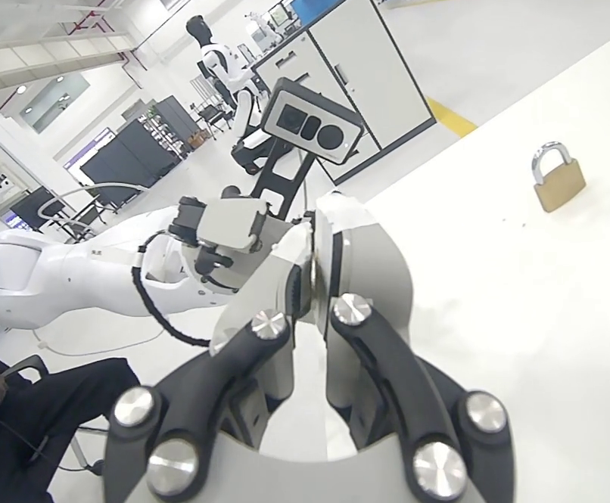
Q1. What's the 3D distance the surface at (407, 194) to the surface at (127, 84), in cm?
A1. 643.8 cm

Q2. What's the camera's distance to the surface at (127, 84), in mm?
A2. Roughly 5524 mm.

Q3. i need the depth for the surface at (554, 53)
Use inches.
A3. About 74.3 in.

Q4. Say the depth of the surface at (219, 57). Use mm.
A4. Its depth is about 3340 mm.

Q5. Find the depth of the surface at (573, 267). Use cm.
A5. Approximately 29.7 cm.

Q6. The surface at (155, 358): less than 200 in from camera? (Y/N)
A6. Y

